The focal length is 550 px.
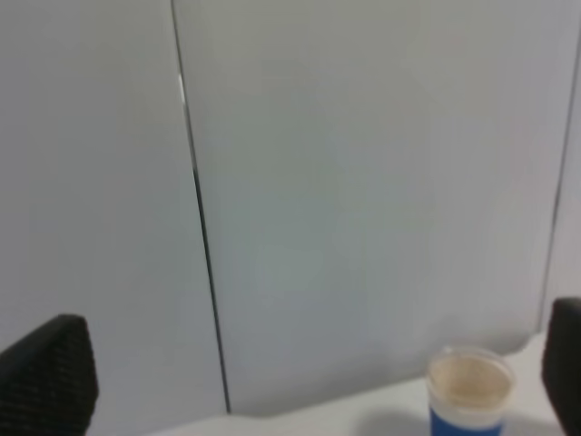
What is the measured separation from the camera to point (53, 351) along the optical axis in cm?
10.3

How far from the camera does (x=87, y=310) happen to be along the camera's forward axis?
482 mm

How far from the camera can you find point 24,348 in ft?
0.340

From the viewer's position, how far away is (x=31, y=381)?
0.094 meters

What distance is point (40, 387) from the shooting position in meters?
0.096

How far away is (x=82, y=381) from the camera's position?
0.366ft

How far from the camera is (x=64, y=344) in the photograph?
0.107 m

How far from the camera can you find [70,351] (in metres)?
0.107

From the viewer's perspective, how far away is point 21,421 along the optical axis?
90mm
